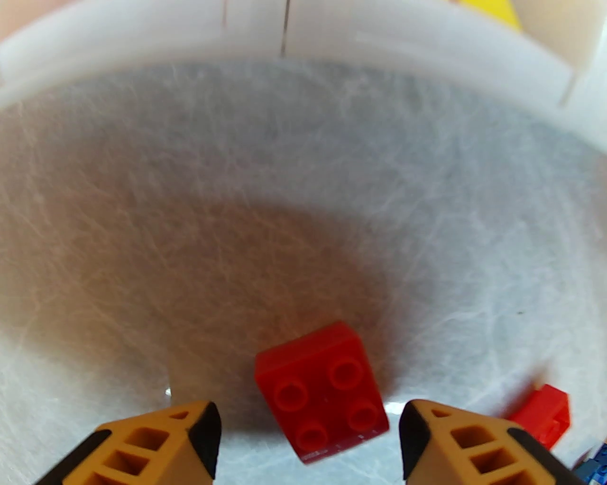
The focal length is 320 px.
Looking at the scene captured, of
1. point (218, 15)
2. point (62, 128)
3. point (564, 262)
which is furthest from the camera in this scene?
point (564, 262)

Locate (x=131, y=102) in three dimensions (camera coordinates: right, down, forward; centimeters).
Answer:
(-6.3, -5.7, 9.4)

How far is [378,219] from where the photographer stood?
0.344 feet

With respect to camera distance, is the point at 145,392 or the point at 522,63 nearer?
the point at 522,63

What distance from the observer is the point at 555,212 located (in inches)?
4.53

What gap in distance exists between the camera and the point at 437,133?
0.107 meters

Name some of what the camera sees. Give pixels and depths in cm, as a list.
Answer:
- small red lego (322, 389): 8.1 cm

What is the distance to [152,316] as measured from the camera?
98mm

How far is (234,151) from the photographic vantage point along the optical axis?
0.099m

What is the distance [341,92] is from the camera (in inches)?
4.02

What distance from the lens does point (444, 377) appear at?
110mm

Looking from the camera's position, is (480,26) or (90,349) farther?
(90,349)

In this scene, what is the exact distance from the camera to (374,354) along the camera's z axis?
0.106 m

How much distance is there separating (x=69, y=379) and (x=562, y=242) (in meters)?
0.233

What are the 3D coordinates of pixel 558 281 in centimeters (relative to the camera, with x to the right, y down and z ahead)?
(12.7, 1.3, 11.6)

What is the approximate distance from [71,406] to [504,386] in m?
0.193

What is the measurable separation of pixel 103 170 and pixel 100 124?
1.9 cm

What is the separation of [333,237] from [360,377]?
0.045 metres
